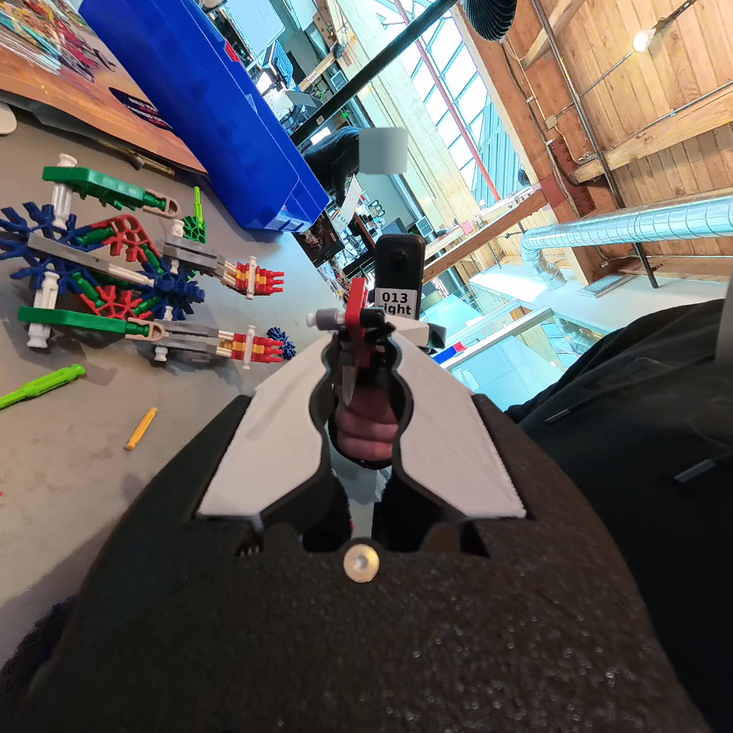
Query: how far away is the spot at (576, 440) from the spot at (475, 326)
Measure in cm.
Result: 495.0
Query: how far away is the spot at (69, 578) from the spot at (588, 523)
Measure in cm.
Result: 16.1
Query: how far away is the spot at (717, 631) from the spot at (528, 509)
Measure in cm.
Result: 17.5
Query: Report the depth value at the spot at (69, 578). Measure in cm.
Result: 10.8
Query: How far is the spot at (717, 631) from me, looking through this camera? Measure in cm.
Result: 14.0
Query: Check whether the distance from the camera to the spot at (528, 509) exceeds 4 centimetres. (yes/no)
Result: yes
